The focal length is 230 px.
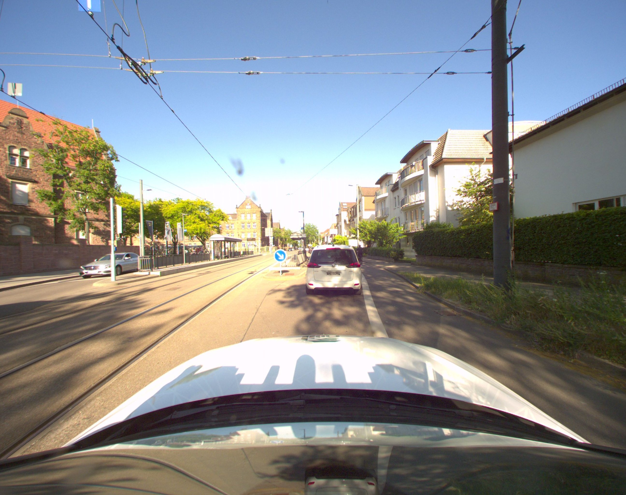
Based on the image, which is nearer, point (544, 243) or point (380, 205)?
point (544, 243)

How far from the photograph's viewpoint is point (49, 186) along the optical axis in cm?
2828

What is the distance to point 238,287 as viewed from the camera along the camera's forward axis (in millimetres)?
9428

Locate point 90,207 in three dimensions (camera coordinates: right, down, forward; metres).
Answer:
(-26.18, -4.42, 27.00)

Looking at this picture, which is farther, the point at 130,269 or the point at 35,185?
the point at 35,185

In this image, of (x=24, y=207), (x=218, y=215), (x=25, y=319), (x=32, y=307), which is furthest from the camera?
(x=218, y=215)

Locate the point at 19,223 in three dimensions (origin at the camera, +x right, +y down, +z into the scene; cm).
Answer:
(-3330, -251, 2623)

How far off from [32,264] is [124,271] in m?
7.80

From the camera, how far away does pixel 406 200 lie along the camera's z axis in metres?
24.9

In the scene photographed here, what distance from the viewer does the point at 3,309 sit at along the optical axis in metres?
6.70

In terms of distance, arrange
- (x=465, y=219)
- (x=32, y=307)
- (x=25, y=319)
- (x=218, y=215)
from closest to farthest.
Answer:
(x=25, y=319)
(x=32, y=307)
(x=465, y=219)
(x=218, y=215)

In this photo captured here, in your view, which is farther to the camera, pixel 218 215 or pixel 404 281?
pixel 218 215

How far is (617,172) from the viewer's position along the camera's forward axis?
948cm

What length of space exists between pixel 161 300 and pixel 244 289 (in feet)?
8.56

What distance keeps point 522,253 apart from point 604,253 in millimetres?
2294

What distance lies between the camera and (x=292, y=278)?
11559 millimetres

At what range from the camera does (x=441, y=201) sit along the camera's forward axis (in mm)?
21258

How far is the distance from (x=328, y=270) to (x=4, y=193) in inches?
1548

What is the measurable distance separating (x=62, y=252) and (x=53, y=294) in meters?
15.1

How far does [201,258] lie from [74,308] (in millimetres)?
19740

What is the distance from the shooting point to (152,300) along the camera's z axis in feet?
24.2

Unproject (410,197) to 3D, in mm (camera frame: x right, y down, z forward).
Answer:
(9608, -4932, 24214)

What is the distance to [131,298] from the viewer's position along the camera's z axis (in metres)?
7.69
